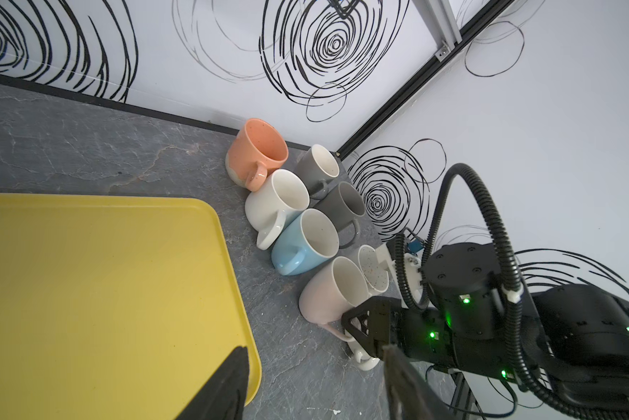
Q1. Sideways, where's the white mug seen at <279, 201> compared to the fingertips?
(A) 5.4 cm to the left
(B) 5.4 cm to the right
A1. A

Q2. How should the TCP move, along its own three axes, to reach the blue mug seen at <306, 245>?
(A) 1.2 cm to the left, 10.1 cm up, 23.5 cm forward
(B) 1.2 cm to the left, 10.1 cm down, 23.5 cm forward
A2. B

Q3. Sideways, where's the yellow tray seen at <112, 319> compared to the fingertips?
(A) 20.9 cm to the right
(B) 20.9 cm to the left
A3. B

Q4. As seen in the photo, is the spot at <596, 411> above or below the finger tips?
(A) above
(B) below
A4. B

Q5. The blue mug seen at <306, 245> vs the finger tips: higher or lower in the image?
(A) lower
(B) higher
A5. B

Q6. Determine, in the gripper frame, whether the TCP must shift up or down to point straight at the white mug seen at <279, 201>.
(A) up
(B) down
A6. B

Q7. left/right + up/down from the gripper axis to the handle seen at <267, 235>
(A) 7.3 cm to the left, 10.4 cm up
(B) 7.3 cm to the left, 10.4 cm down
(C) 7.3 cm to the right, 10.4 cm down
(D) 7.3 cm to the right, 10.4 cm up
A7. B

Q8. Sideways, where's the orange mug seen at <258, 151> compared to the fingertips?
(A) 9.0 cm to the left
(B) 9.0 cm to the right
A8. A

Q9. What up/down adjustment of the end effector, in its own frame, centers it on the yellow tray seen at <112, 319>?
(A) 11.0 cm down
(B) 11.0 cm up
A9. A

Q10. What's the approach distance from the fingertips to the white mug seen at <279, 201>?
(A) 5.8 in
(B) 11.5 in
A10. B

